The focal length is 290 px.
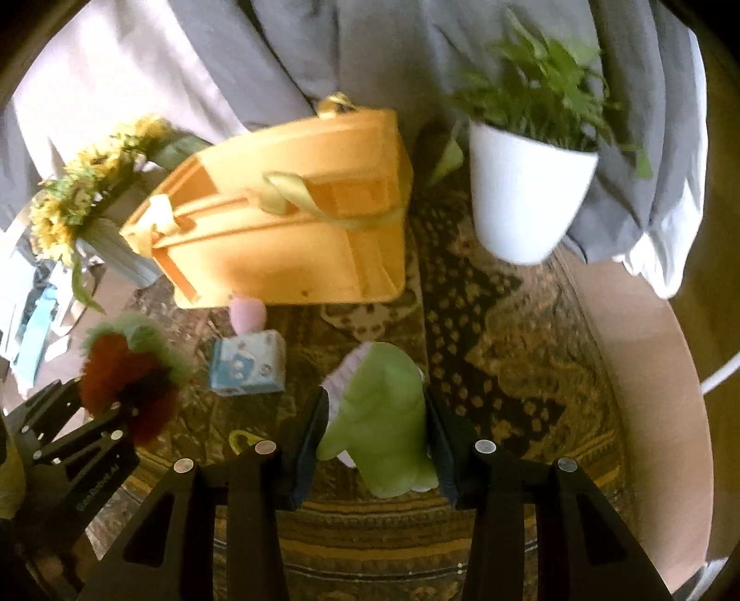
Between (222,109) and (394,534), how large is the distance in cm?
59.6

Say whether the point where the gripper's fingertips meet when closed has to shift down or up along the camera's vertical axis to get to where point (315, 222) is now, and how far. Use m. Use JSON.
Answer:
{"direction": "up", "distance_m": 0.112}

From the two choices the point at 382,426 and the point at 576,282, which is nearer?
the point at 382,426

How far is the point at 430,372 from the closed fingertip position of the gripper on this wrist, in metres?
0.119

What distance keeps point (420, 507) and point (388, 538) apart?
0.035 m

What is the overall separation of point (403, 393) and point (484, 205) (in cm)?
25.2

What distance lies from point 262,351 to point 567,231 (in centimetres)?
38.9

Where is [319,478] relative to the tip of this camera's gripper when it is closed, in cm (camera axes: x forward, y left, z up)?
(6.6, 4.3, -9.0)

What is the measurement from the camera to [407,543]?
159 mm

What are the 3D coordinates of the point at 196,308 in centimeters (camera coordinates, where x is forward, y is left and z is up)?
(31.7, 22.8, 1.2)

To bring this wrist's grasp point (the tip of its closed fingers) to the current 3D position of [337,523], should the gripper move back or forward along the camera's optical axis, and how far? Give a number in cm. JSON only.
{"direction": "forward", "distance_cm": 4.4}

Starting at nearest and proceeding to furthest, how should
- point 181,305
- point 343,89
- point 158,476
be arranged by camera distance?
point 158,476
point 343,89
point 181,305

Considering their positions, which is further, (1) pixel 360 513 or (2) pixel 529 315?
(2) pixel 529 315

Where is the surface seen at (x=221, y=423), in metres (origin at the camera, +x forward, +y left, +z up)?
(0.228, 0.143, -0.100)

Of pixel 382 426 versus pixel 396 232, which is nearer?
pixel 382 426

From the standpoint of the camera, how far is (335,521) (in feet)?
0.572

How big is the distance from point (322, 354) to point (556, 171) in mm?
269

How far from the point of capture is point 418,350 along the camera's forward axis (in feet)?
0.825

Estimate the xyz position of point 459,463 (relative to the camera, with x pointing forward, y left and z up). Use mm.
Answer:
(69, -24, -40)

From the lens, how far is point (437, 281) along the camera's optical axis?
0.965 ft

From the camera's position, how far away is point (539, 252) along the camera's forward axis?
279 millimetres

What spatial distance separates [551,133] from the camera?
0.193 m

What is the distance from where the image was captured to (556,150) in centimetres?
16.4

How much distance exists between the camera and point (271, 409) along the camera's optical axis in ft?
0.766

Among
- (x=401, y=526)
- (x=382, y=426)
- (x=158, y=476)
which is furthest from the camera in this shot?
(x=158, y=476)

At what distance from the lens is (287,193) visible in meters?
0.166

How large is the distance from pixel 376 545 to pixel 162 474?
0.221m
